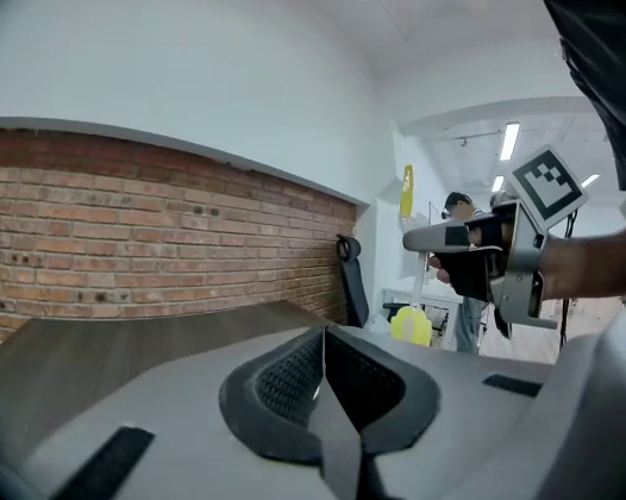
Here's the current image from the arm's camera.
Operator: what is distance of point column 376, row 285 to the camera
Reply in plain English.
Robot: In camera coordinates, point column 376, row 285 has a depth of 1.36 meters.
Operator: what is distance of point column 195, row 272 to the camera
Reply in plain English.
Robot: In camera coordinates, point column 195, row 272 has a depth of 0.69 meters.
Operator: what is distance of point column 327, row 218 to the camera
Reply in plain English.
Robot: In camera coordinates, point column 327, row 218 has a depth of 1.24 meters.
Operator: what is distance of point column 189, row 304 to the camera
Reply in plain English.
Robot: In camera coordinates, point column 189, row 304 has a depth of 0.67 meters.
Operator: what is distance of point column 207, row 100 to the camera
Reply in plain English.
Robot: In camera coordinates, point column 207, row 100 has a depth of 0.51 meters.
